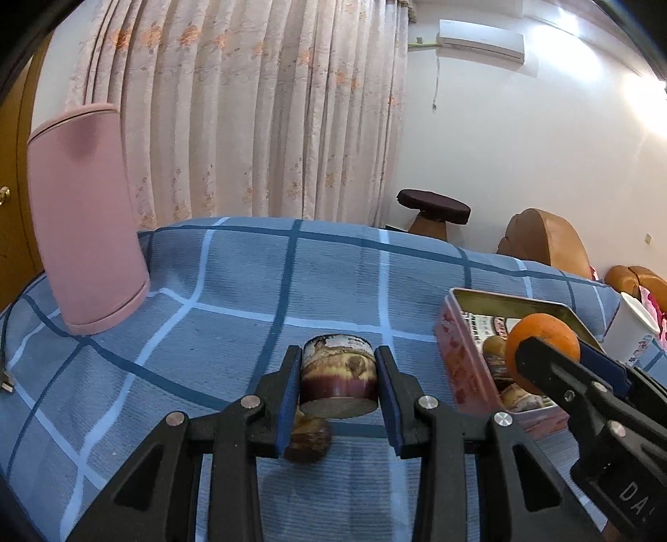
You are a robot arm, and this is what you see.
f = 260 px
### Tell me how much more distant pixel [361, 233] is than pixel [296, 431]. [centimeters] Roughly is fine.
about 17 cm

### Find the distance between pixel [221, 416] and the camera. [centimeters] Roughly is fine.
about 7 cm

### Is pixel [396, 225] more than 470 cm from where the picture was taken? True or false?
false

### Range to pixel [242, 348] (centimeters)? Roughly is fine.
about 21 cm

### Need depth of pixel [405, 285] from the camera. [centimeters] Roughly is fine.
about 27 cm

### What distance is pixel [143, 401] from the camera at (centimeters)? Roughly is fine.
about 14 cm

### Estimate the true distance between pixel [242, 348] and pixel [405, 285]. [centimeters] Roughly is fine.
about 18 cm

